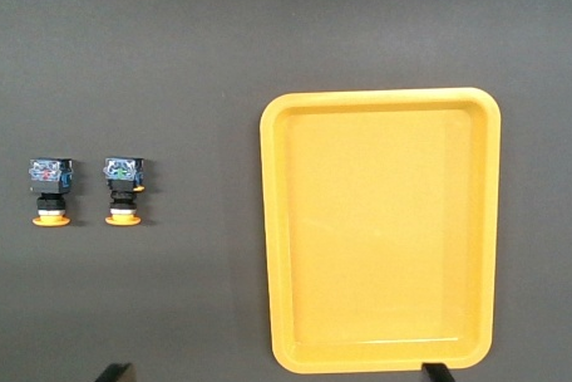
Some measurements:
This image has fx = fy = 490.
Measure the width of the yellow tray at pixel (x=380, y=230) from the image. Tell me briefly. Looks like 10.5 inches.
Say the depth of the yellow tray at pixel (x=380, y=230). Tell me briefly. Estimated at 23.1 inches.
